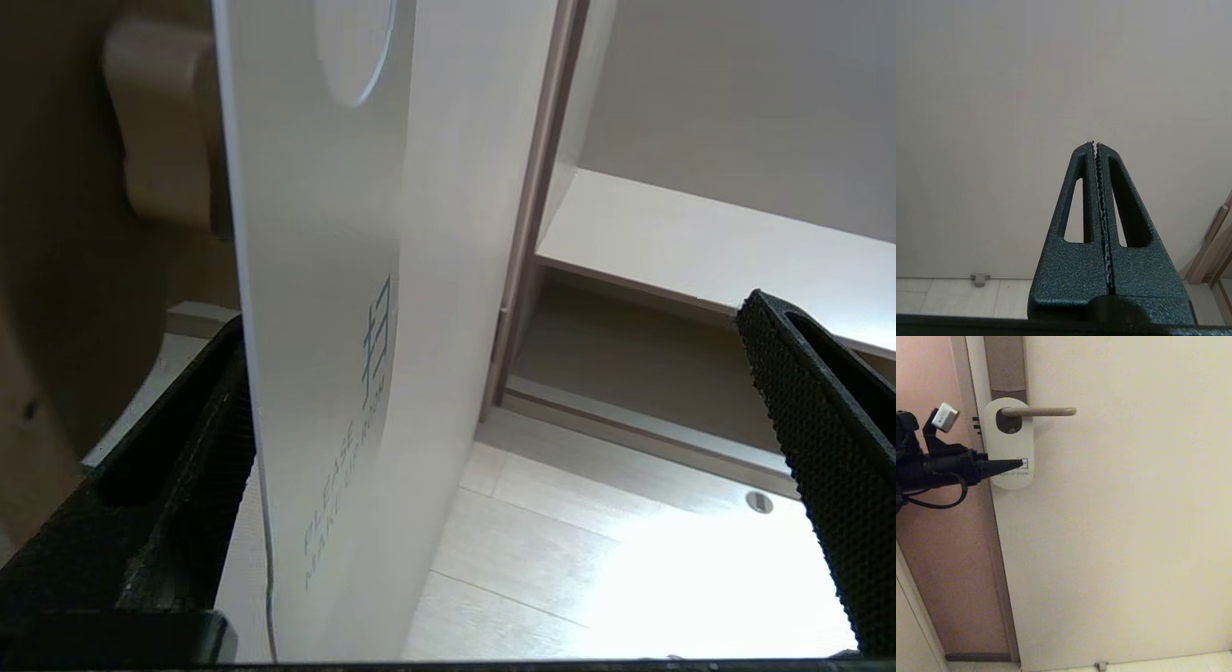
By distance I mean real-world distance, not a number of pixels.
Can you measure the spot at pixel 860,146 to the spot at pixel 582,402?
0.80 m or so.

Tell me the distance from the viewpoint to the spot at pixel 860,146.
Maybe 1.26 m.

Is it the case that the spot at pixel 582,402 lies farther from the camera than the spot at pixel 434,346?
Yep.

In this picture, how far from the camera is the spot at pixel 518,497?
1.19 m, roughly.

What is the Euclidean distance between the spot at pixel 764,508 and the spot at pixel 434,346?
About 0.96 m apart.

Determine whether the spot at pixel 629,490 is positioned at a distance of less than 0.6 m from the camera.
Nope.

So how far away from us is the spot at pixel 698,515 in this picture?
The camera is 1.19 m from the spot at pixel 698,515.

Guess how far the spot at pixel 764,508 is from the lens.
Estimated at 1.22 m.

